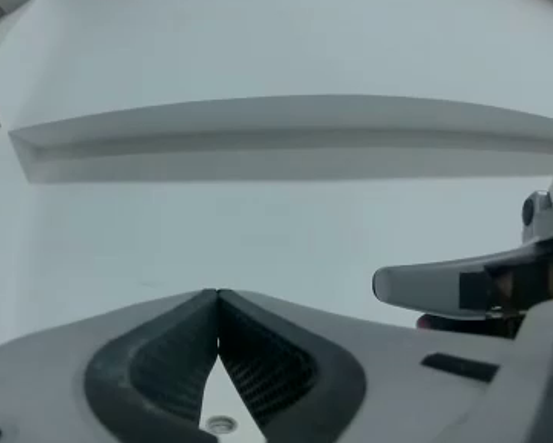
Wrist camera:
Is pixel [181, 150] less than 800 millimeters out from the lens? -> yes
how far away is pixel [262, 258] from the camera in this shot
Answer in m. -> 0.557 meters
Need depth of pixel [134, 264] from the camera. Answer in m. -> 0.534 meters
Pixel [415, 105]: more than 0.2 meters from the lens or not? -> yes
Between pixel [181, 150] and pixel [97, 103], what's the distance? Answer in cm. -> 27.9 centimeters
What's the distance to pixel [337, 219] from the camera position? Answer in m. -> 0.579 meters
